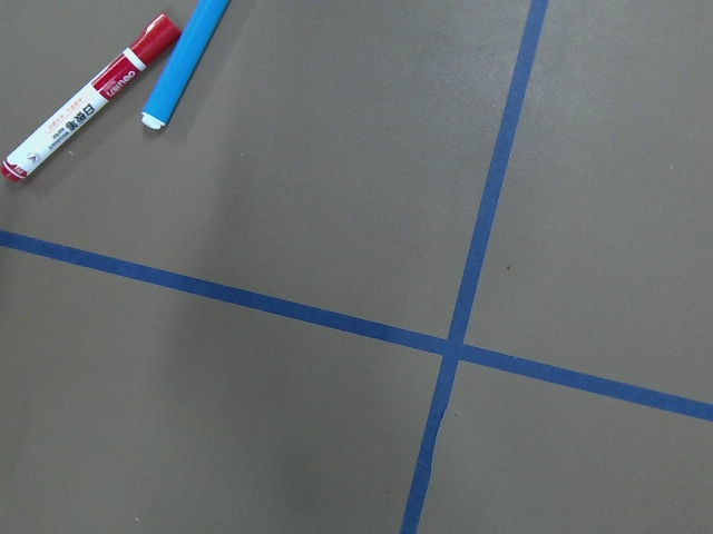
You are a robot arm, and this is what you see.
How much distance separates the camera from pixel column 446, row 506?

31.5 cm from the camera.

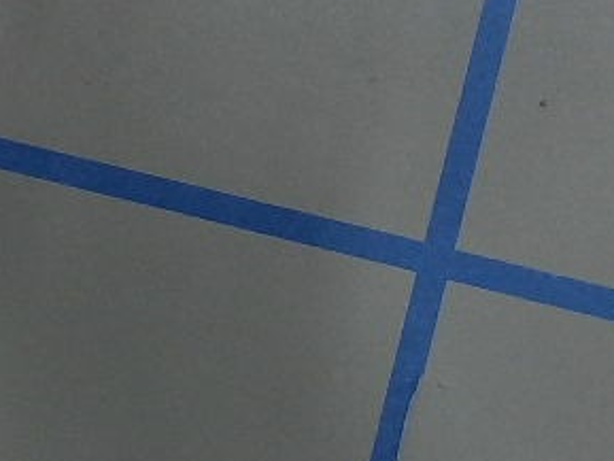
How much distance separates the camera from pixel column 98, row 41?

31.4 cm from the camera.

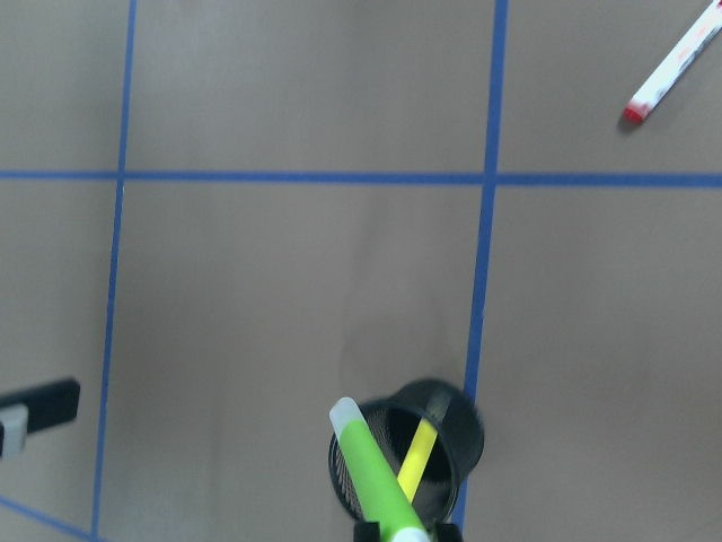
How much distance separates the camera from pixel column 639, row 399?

34.9 cm from the camera.

